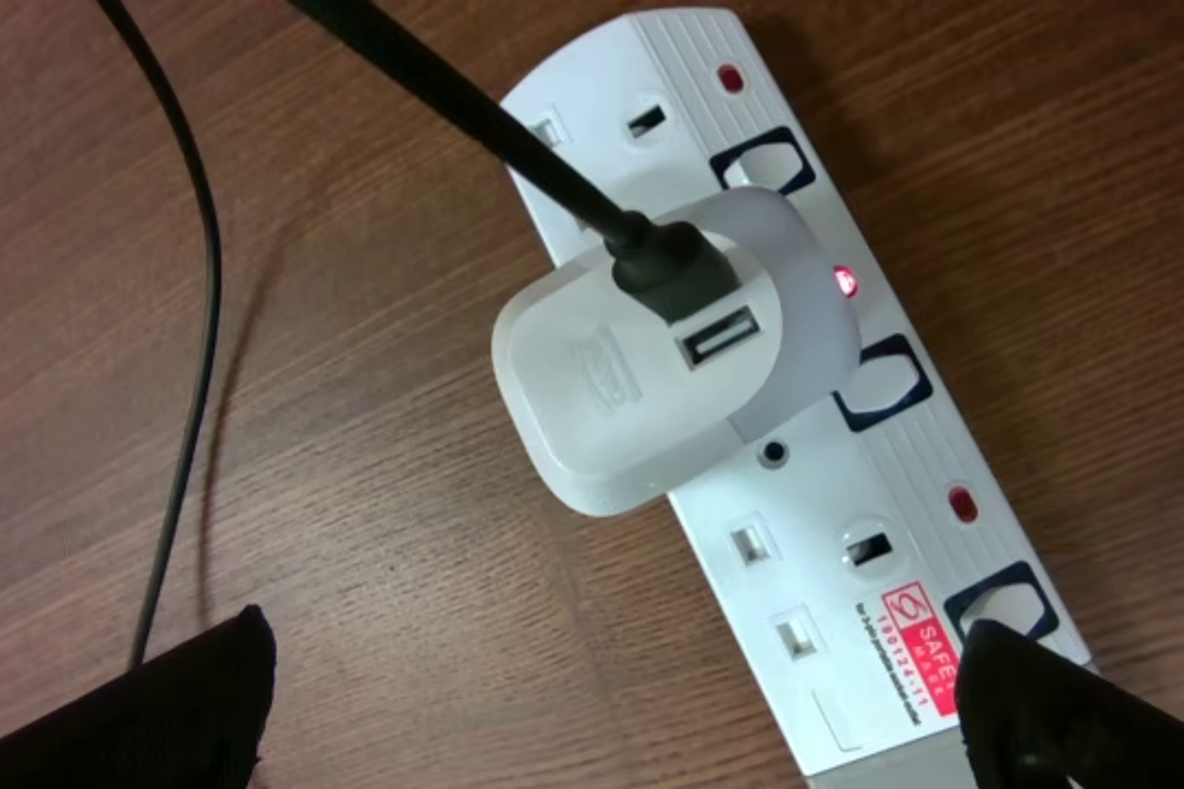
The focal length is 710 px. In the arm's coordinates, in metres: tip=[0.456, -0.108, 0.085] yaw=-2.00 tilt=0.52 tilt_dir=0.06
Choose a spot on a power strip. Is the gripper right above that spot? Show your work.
Power strip: pixel (854, 533)
Spot straight below the gripper: (696, 554)
Error right in the picture ≈ 0.034 m
Error up in the picture ≈ 0.007 m
Picture right, in the arm's axes = (cos(yaw), sin(yaw)) = (cos(-2.00), sin(-2.00)) = (-0.416, -0.909)
Picture up, in the arm's axes = (-sin(yaw), cos(yaw)) = (0.909, -0.416)
Move = error right · picture right + error up · picture up = 0.034 · (-0.416, -0.909) + 0.007 · (0.909, -0.416) = (-0.008, -0.034) m
New position = tip + move = (0.456, -0.108) + (-0.008, -0.034) = (0.448, -0.142) m
Distance to move = √((-0.008)² + (-0.034)²) = 0.035 m
Lined up (within 0.02 m)? 0.035 ≥ 0.02, so no
